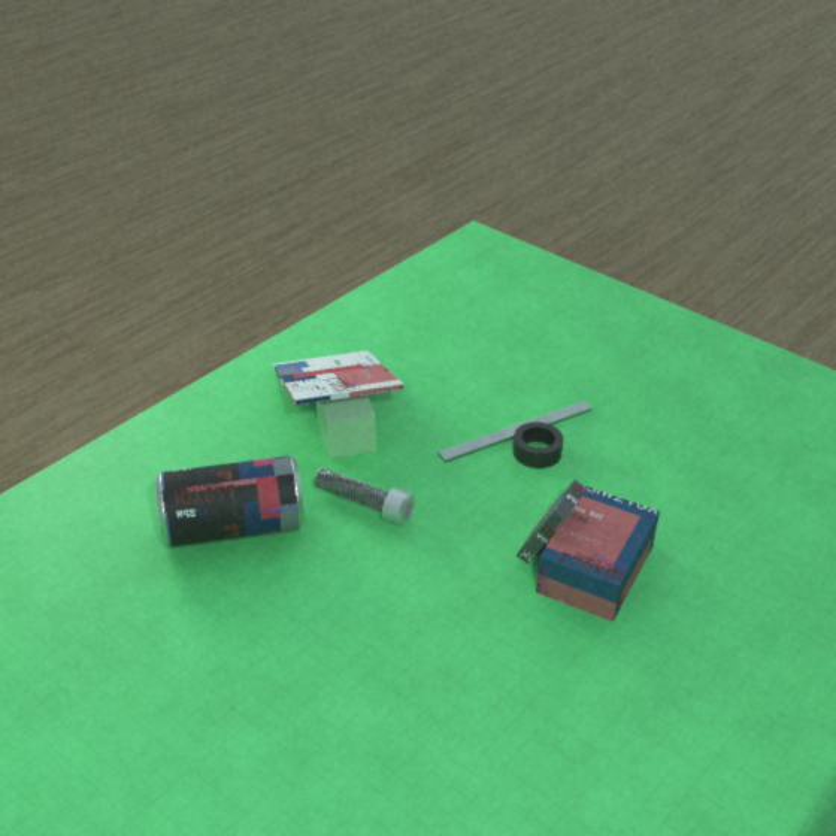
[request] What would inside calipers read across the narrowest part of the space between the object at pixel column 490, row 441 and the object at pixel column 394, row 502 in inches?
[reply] 3.0 in
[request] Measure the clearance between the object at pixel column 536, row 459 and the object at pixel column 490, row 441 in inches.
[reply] 0.2 in
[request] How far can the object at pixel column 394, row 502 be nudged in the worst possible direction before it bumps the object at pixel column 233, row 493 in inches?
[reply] 0.7 in
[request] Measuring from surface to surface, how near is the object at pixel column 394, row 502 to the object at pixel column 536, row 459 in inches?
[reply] 4.8 in
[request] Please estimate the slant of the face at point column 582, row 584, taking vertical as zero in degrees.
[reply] 0°
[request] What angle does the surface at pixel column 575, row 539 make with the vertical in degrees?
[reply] 90°
